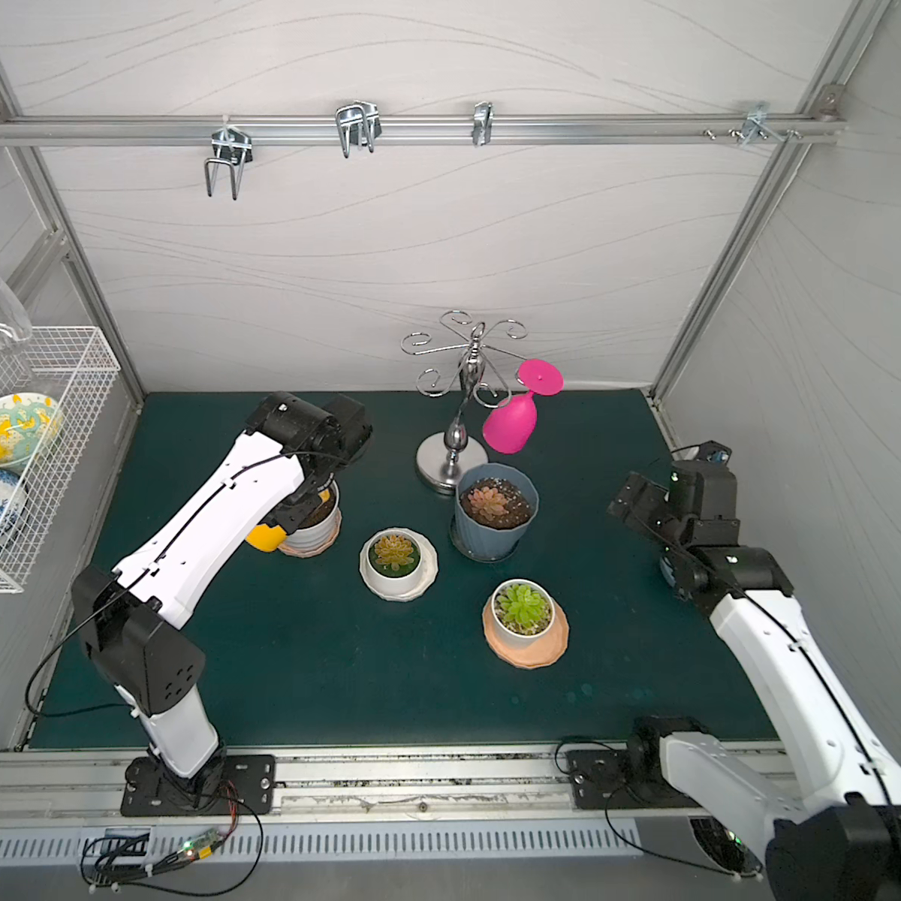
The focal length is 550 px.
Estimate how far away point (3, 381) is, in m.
0.781
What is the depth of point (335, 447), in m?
0.566
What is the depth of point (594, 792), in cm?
74.5
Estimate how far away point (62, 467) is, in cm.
68.0
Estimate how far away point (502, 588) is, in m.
0.843
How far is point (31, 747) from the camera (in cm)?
78.7
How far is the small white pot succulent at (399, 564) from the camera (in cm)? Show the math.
Actual span ~ 12.1 cm
Opposite edges: (399, 528), (399, 601)
Apparent span = 601 - 528 = 73 px
Depth = focal length * actual span / apparent span = 550 * 12.1 / 73 = 91.2 cm
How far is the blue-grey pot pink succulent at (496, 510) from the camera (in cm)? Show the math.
Actual span ~ 16.9 cm
Opposite edges: (496, 462), (496, 559)
Apparent span = 559 - 462 = 97 px
Depth = focal length * actual span / apparent span = 550 * 16.9 / 97 = 95.8 cm
